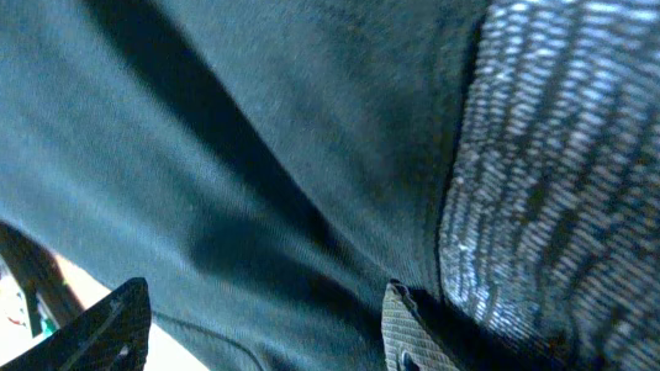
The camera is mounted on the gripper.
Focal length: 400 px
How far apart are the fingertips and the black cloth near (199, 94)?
66 mm
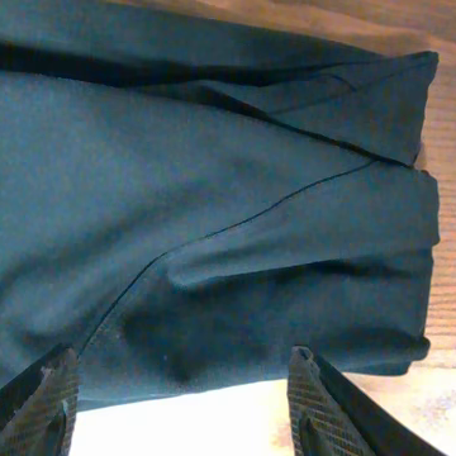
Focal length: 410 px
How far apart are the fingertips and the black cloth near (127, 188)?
101 mm
